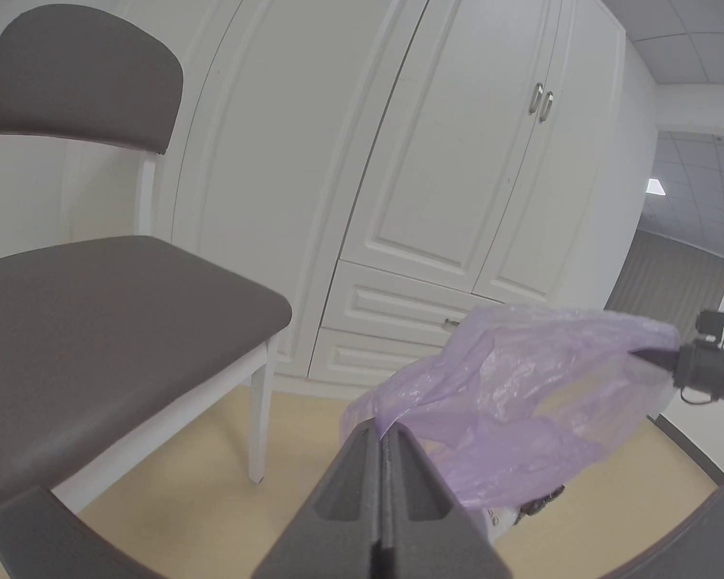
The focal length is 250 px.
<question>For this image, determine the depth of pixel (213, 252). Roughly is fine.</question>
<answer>~21 in</answer>
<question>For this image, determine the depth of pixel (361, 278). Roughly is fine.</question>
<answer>~24 in</answer>
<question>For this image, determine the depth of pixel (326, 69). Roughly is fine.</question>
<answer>~17 in</answer>
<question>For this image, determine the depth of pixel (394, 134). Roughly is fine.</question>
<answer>~20 in</answer>
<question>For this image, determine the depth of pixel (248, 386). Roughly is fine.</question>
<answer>~28 in</answer>
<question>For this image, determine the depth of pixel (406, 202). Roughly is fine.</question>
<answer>~22 in</answer>
